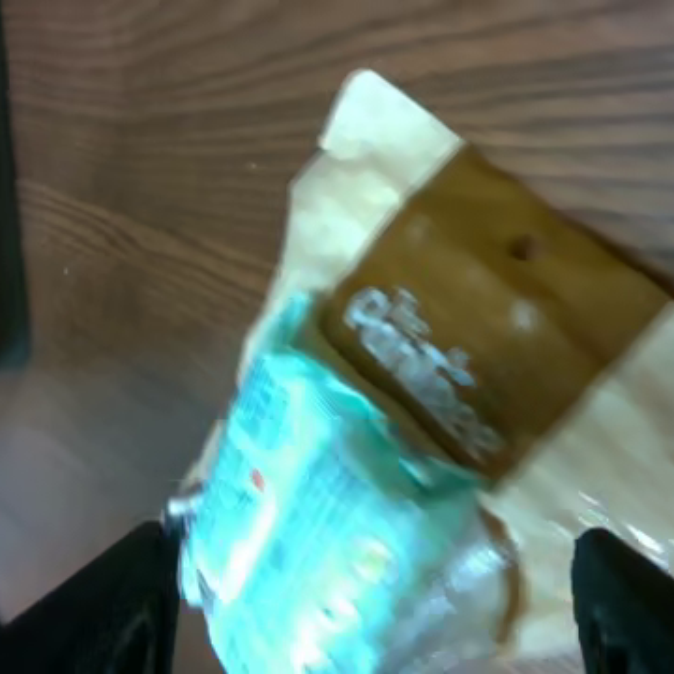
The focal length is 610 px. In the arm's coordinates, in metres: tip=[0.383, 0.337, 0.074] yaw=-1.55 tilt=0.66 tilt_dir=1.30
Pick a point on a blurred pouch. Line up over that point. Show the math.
Blurred pouch: at (455, 412)
Going straight down, the gripper lands at: (536, 444)
Offset right in the picture ≈ -0.020 m
Offset up in the picture ≈ 0.003 m
Picture right, in the arm's axes = (cos(yaw), sin(yaw)) = (cos(-1.55), sin(-1.55)) = (0.021, -1.000)
Picture up, in the arm's axes = (-sin(yaw), cos(yaw)) = (1.000, 0.021)
Move = offset right · picture right + offset up · picture up = -0.020 · (0.021, -1.000) + 0.003 · (1.000, 0.021) = (0.003, 0.020) m
New position = tip + move = (0.383, 0.337) + (0.003, 0.020) = (0.386, 0.357) m
Length of the move = √(0.003² + 0.020²) = 0.02022 m
Lined up already (within 0.02 m)? 0.02022 ≥ 0.02, so no
